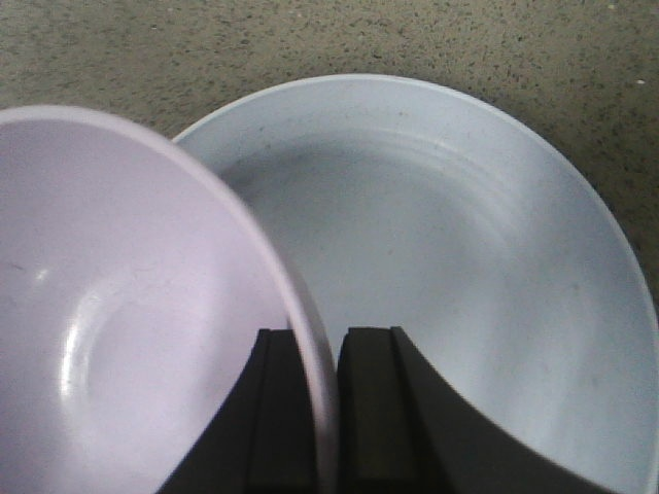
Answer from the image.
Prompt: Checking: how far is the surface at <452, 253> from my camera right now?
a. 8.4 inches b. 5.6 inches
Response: a

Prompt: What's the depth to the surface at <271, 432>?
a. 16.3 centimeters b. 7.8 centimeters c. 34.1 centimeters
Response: b

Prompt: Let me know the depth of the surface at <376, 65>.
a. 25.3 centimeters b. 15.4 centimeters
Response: a

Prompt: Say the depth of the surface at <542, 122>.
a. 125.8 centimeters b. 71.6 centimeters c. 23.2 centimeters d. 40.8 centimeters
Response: c

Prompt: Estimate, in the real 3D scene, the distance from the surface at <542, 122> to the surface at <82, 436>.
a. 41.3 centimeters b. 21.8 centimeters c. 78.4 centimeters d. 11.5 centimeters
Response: b

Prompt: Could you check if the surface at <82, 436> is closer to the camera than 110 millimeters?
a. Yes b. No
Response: b

